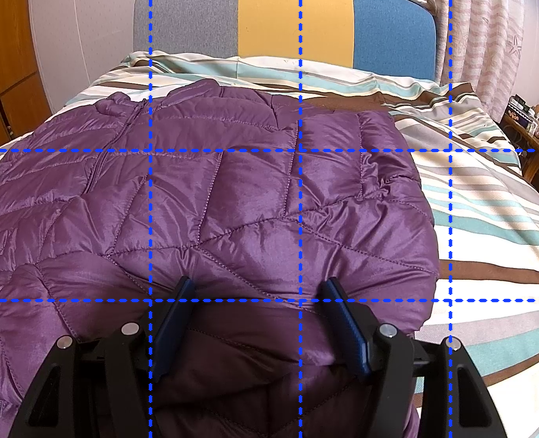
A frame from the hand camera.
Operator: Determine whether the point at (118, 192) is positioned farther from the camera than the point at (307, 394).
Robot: yes
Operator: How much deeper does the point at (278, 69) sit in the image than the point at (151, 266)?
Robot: 51.9 cm
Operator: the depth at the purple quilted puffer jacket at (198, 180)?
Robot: 14.0 cm
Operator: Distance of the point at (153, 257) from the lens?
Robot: 11.4 cm
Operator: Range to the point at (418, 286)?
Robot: 11.1 cm
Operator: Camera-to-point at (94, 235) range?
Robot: 11.2 cm
